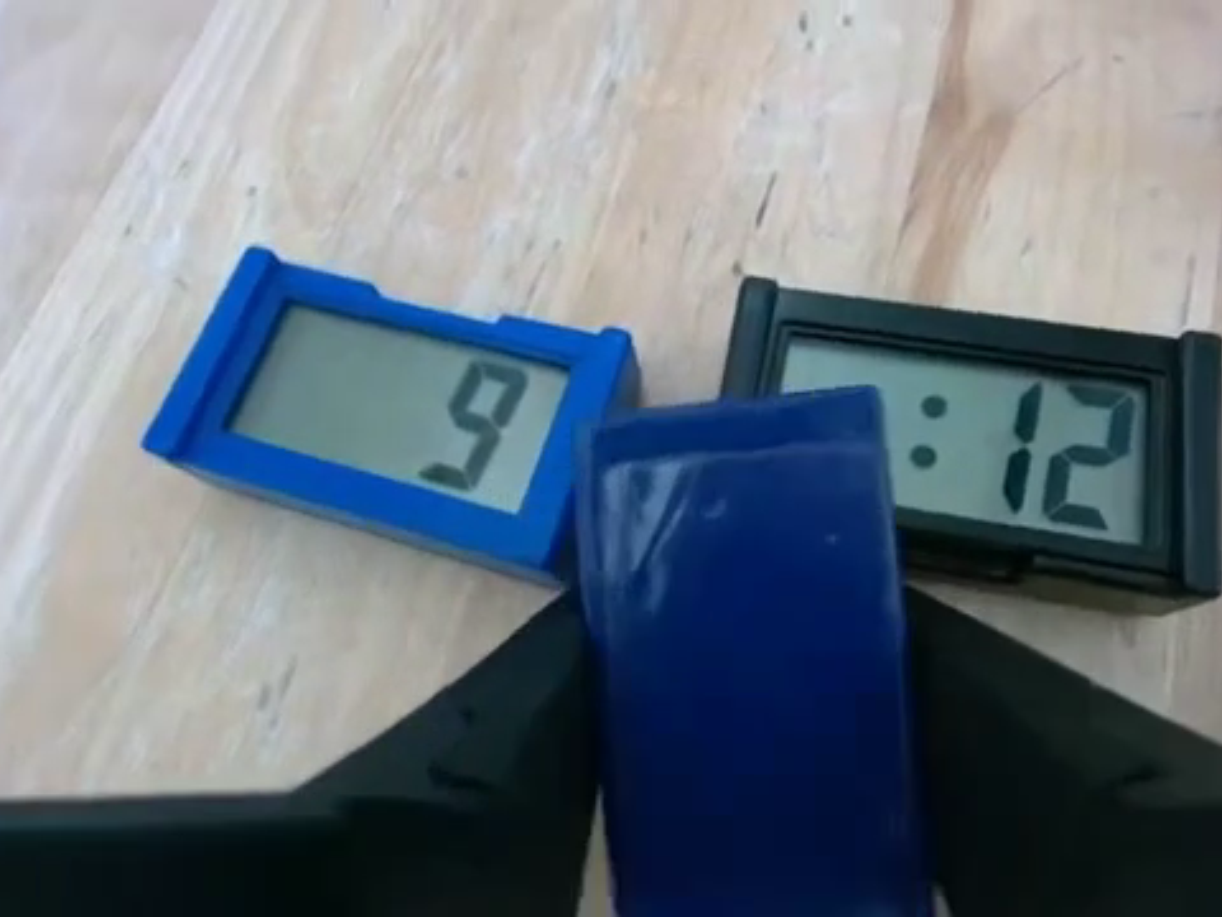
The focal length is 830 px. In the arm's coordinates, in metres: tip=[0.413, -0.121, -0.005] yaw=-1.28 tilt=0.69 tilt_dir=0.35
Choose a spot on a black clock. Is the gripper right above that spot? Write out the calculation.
Black clock: at (1050, 419)
Where the gripper would land: (735, 612)
Gap right in the picture: about 0.043 m
Gap up in the picture: about 0.025 m
Picture right, in the arm's axes = (cos(yaw), sin(yaw)) = (cos(-1.28), sin(-1.28)) = (0.287, -0.958)
Picture up, in the arm's axes = (-sin(yaw), cos(yaw)) = (0.958, 0.287)
Move = gap right * picture right + gap up * picture up = 0.043 * (0.287, -0.958) + 0.025 * (0.958, 0.287) = (0.036, -0.034) m
New position = tip + move = (0.413, -0.121) + (0.036, -0.034) = (0.449, -0.155) m
Distance to move = sqrt(0.036^2 + (-0.034)^2) = 0.050 m
Lined up (within 0.02 m)? 0.050 >= 0.02, so no
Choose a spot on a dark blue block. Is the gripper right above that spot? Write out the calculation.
Dark blue block: at (739, 571)
Where the gripper would land: (735, 612)
Gap right in the picture: about 0.000 m
Gap up in the picture: about 0.000 m
Picture right, in the arm's axes = (cos(yaw), sin(yaw)) = (cos(-1.28), sin(-1.28)) = (0.287, -0.958)
Picture up, in the arm's axes = (-sin(yaw), cos(yaw)) = (0.958, 0.287)
Move = gap right * picture right + gap up * picture up = 0.000 * (0.287, -0.958) + 0.000 * (0.958, 0.287) = (0.000, 0.000) m
New position = tip + move = (0.413, -0.121) + (0.000, 0.000) = (0.413, -0.121) m
Distance to move = sqrt(0.000^2 + 0.000^2) = 0.000 m
Lined up (within 0.02 m)? 0.000 < 0.02, so yes
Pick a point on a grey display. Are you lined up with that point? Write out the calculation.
Grey display: at (416, 408)
Where the gripper would land: (735, 612)
Gap right in the picture: about -0.045 m
Gap up in the picture: about 0.028 m
Picture right, in the arm's axes = (cos(yaw), sin(yaw)) = (cos(-1.28), sin(-1.28)) = (0.287, -0.958)
Picture up, in the arm's axes = (-sin(yaw), cos(yaw)) = (0.958, 0.287)
Move = gap right * picture right + gap up * picture up = -0.045 * (0.287, -0.958) + 0.028 * (0.958, 0.287) = (0.014, 0.051) m
New position = tip + move = (0.413, -0.121) + (0.014, 0.051) = (0.427, -0.070) m
Distance to move = sqrt(0.014^2 + 0.051^2) = 0.053 m
Lined up (within 0.02 m)? 0.053 >= 0.02, so no
